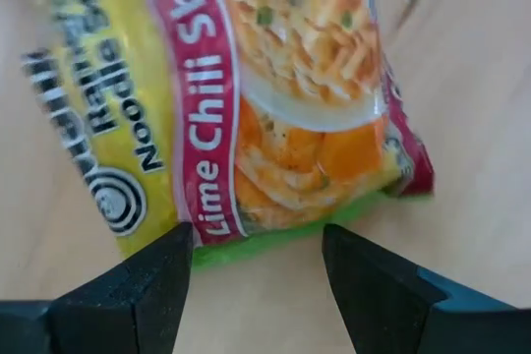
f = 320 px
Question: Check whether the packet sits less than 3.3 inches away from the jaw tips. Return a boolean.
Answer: true

